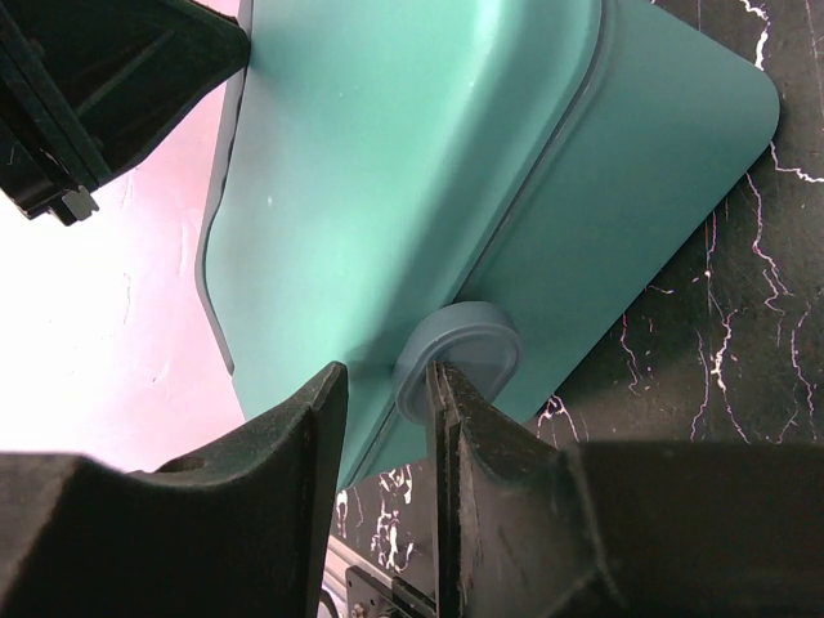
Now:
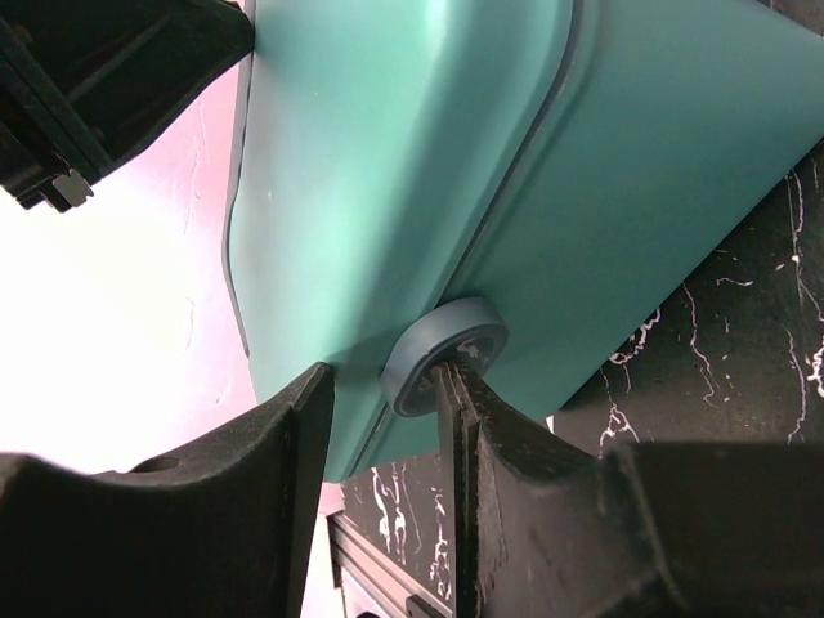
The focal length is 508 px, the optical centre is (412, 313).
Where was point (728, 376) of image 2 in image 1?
[649, 368]
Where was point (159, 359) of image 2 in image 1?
[92, 336]
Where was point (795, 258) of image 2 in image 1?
[707, 273]
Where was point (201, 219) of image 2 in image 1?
[141, 192]
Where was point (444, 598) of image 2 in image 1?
[384, 567]
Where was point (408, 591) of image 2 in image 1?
[348, 563]
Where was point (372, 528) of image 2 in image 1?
hidden
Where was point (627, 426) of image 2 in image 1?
[563, 410]
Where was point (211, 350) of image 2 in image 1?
[149, 328]
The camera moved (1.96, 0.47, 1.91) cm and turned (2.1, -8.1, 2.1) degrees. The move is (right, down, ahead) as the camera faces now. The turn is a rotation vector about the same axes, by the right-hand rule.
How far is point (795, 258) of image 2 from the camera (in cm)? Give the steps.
Same point in image 1: (707, 273)
Lens distortion: small
Corrected for the turn = (707, 273) rotated by (-2.1, 8.1, -2.1) degrees = (810, 275)
Shift in y = 275 − 258 = 17 px
Pixels from centre = 275 − 313 = -38 px
Depth = (focal length × move down − pixels from centre × move ahead) ÷ shift = (508 × 0.47 − (-38) × 1.91) ÷ 17 = (238.76 − (-72.58)) ÷ 17 = 311.34 ÷ 17 = 18.3 cm
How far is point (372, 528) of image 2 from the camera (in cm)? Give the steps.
Same point in image 1: hidden, so can't triangulate
Depth ≈ 54.4 cm
